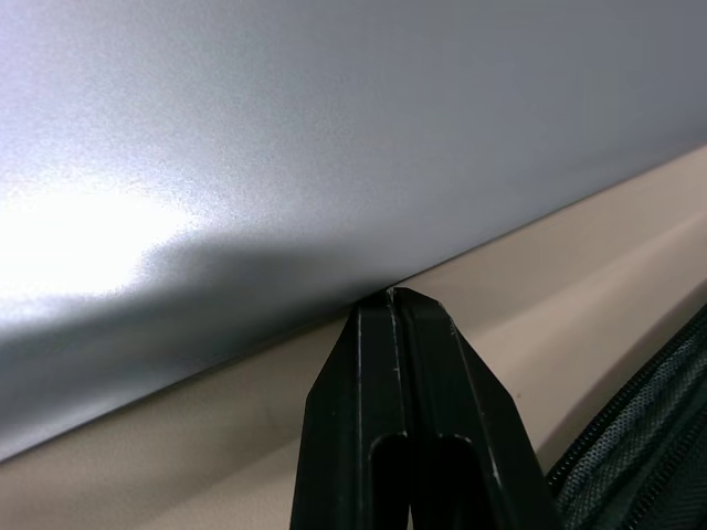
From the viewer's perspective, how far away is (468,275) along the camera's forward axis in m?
0.10

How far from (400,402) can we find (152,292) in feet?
0.15

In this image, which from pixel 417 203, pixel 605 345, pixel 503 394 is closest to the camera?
pixel 503 394

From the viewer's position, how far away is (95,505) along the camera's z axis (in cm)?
7.9

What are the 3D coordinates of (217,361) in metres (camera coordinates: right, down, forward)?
(-0.026, 0.019, 0.081)

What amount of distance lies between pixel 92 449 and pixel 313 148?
0.07 meters

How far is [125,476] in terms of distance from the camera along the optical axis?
82 mm

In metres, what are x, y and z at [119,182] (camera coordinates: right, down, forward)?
(-0.039, -0.013, 0.073)

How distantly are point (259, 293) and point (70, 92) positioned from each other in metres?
0.05

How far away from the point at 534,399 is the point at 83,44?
12.8 cm

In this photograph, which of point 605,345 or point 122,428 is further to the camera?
point 605,345

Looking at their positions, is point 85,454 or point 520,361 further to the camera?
point 520,361

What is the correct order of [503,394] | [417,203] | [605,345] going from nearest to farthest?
[503,394] → [417,203] → [605,345]

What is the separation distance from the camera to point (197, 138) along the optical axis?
0.251ft

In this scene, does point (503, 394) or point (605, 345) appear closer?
point (503, 394)

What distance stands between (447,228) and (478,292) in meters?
0.02

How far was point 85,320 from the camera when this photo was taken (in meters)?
0.07

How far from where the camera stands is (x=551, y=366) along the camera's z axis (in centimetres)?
11.9

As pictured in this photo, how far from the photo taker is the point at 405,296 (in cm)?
8.0

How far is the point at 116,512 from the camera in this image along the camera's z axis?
0.08 meters

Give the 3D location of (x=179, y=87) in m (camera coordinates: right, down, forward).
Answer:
(-0.030, -0.030, 0.075)

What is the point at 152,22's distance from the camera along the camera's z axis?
0.07m
